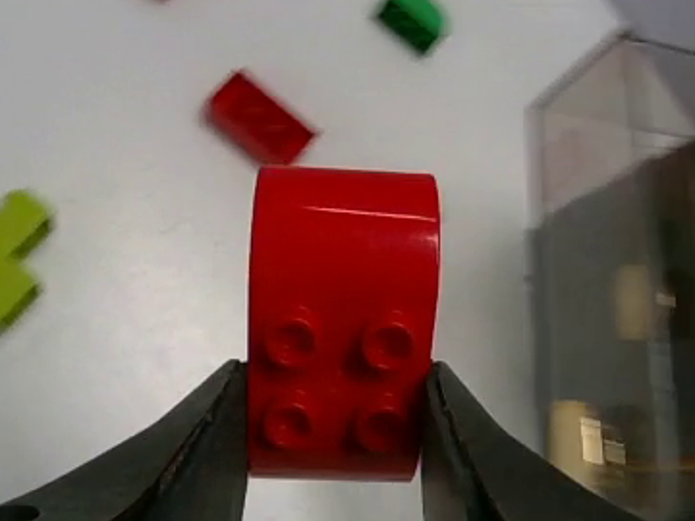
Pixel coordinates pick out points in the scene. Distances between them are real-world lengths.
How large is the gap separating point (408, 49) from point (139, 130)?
0.647 ft

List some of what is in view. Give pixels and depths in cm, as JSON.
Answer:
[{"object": "red lego", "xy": [344, 284], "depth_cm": 13.0}]

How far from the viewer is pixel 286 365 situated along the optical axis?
13.0cm

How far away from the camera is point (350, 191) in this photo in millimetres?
134

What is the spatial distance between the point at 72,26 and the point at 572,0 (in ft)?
1.23

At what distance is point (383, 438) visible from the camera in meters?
0.14

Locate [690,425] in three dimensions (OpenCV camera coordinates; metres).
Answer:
(0.168, 0.081, 0.362)

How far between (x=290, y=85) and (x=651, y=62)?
25.1cm

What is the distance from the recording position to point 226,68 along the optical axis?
0.49 metres

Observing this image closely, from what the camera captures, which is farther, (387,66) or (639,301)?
(387,66)

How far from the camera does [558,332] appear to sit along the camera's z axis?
315mm

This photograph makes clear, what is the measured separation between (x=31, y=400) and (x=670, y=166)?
1.179ft

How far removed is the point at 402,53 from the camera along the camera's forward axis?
1.754 feet

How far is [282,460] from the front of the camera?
0.14m

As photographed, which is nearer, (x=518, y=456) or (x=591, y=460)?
(x=518, y=456)

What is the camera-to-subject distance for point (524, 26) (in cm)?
57.7

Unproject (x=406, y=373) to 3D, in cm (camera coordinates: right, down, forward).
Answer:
(1.1, 2.0, 13.5)

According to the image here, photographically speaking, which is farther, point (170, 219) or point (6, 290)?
point (170, 219)
